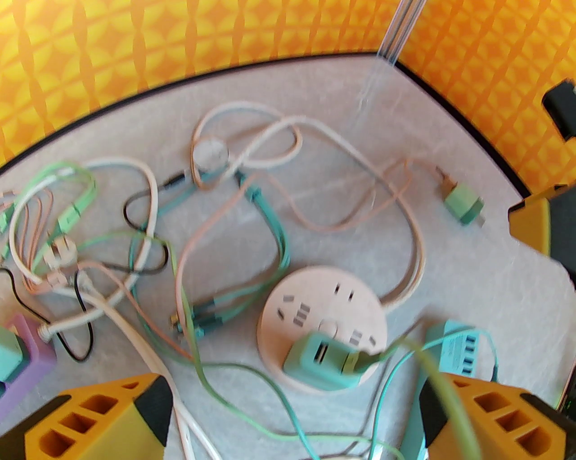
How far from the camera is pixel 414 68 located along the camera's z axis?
564 mm

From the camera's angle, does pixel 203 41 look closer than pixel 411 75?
Yes

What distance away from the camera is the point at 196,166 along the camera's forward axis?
288 mm

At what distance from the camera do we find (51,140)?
28.3 cm

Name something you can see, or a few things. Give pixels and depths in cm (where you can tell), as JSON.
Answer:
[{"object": "green cable", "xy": [445, 390]}, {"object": "round socket", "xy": [311, 310], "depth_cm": 22.1}, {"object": "loose green plug", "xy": [465, 203], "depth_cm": 32.3}, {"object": "teal plug", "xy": [322, 362], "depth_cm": 15.8}]

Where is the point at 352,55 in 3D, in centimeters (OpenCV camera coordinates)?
(13.2, -37.7, 51.9)

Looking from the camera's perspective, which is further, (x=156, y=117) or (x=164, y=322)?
(x=156, y=117)

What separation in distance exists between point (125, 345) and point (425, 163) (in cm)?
41.2

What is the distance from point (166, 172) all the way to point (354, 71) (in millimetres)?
382

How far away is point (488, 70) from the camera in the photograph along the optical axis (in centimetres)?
41.7

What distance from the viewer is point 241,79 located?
1.273 feet

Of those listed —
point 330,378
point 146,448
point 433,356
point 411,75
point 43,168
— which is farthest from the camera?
point 411,75

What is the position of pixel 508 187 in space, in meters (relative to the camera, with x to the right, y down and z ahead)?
(0.395, -0.094, 0.419)

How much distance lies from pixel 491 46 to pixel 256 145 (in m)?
0.518

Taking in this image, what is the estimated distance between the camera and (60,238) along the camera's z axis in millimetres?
196

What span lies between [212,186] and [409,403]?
0.917ft

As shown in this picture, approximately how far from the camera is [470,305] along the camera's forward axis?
28.6 centimetres

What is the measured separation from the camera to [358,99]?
1.378 feet
